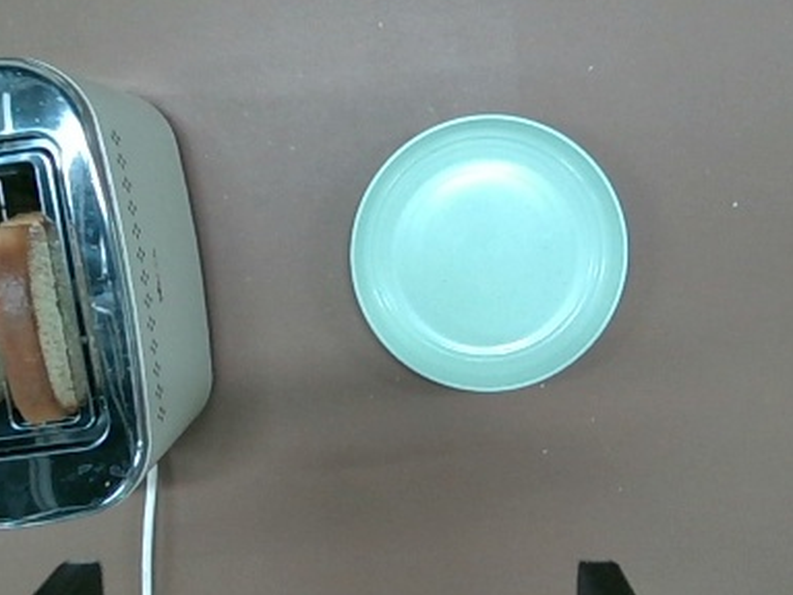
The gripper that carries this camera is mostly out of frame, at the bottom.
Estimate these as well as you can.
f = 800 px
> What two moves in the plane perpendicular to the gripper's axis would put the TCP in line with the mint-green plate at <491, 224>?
8.1 cm to the right and 6.1 cm up
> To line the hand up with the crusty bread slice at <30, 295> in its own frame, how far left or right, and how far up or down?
16.3 cm to the left and 3.3 cm up
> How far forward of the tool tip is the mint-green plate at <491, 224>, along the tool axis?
43.1 cm
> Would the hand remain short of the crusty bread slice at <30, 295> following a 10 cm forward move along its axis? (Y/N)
Y
